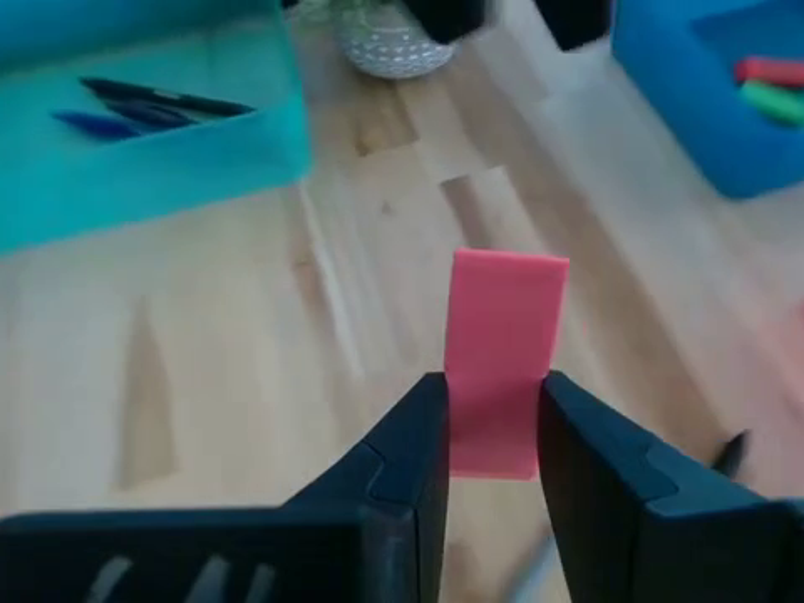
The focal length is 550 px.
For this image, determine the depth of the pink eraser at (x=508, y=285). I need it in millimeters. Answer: Looking through the camera, the pink eraser at (x=508, y=285) is about 94 mm away.
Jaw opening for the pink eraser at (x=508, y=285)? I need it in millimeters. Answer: The width across the pink eraser at (x=508, y=285) works out to 19 mm.
